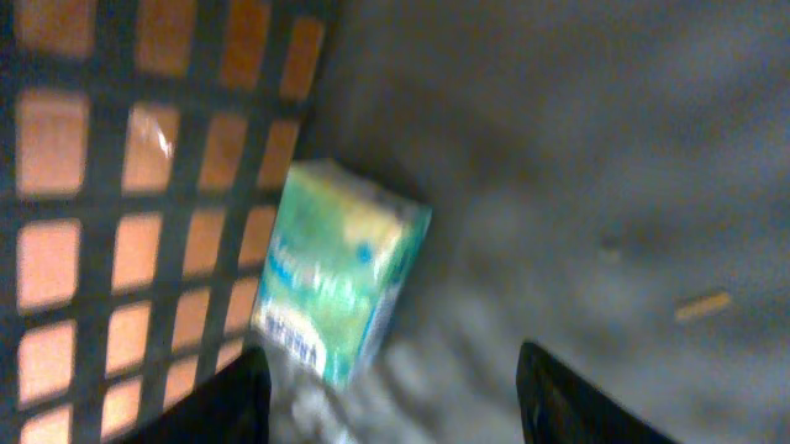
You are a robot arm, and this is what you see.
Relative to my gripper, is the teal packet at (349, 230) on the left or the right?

left

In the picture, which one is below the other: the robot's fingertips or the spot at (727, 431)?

the spot at (727, 431)

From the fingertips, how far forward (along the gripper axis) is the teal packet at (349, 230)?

about 0.043m

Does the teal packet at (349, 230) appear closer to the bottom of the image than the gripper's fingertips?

no

